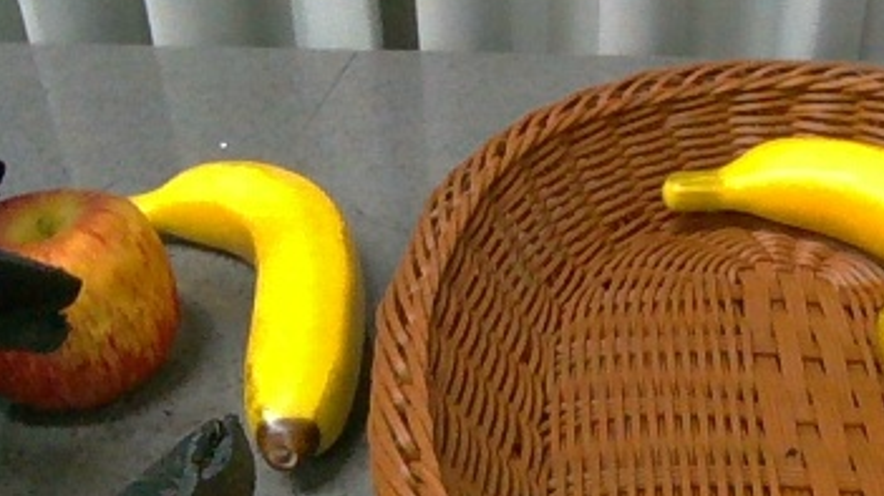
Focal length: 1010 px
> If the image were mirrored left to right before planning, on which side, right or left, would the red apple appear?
right
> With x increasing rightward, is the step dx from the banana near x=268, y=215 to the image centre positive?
yes
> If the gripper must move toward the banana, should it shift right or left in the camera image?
left
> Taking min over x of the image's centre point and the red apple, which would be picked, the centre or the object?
the object
